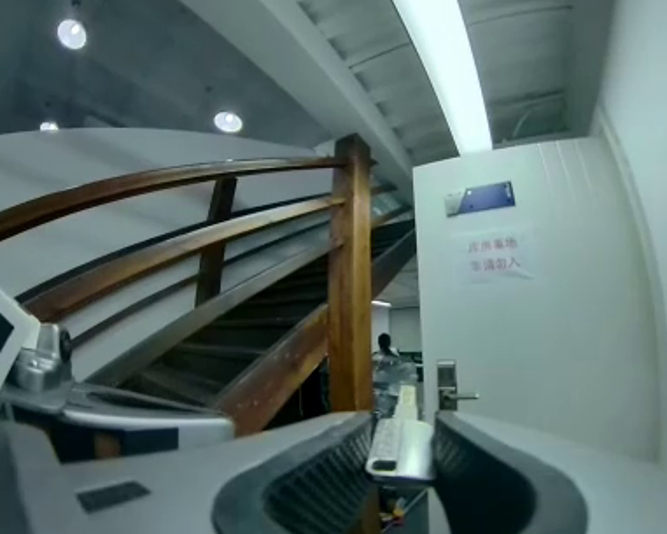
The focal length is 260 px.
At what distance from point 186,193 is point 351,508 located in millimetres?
2478

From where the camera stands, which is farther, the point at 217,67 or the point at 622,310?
the point at 217,67

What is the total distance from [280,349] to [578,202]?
1.244m

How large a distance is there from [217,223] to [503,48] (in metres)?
2.266

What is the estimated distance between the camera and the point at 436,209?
40.26 inches

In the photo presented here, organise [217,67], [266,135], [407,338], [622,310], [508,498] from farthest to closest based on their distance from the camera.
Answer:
1. [407,338]
2. [266,135]
3. [217,67]
4. [622,310]
5. [508,498]

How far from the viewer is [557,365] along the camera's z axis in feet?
2.070

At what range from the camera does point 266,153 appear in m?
2.679

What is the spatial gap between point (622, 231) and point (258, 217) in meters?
1.264

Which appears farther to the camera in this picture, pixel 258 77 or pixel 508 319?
pixel 258 77

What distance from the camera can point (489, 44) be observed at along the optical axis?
0.899m

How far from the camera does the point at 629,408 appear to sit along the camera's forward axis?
1.441ft

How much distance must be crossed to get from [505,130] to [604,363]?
4.919 feet

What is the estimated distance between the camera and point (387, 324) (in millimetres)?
4023

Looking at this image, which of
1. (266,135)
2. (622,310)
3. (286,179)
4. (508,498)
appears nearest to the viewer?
(508,498)

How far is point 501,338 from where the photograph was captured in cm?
76.8

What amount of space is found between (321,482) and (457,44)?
116.5 centimetres

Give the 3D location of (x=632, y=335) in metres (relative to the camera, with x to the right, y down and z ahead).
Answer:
(0.945, 0.220, 0.489)

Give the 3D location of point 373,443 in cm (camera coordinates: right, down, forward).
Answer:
(1.3, 7.3, 9.6)

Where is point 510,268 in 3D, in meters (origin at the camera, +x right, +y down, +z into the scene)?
(0.621, 0.001, 0.799)

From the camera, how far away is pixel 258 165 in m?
0.895

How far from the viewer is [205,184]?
7.432ft

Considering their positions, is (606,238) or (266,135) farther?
(266,135)
